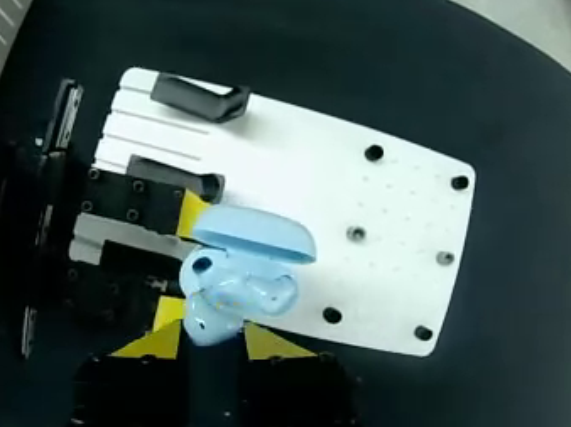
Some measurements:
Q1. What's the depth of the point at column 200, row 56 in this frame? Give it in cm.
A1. The point at column 200, row 56 sits about 25.7 cm away.

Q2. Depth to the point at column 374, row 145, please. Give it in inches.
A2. 10.0 in from the camera.

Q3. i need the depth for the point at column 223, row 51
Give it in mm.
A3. It's about 260 mm away.

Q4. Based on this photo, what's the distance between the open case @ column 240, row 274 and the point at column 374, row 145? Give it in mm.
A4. That's roughly 159 mm.

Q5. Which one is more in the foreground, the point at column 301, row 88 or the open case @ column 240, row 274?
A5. the open case @ column 240, row 274

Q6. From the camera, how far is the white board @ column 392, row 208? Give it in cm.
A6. Its depth is about 26.2 cm.

